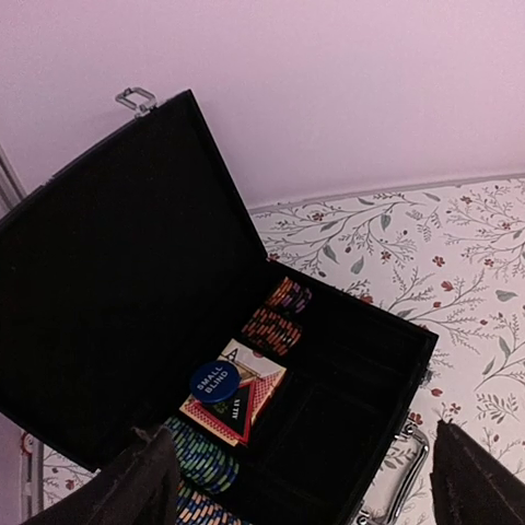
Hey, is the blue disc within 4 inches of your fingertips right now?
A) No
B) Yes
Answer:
A
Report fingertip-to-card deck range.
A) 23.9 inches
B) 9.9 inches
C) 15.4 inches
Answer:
B
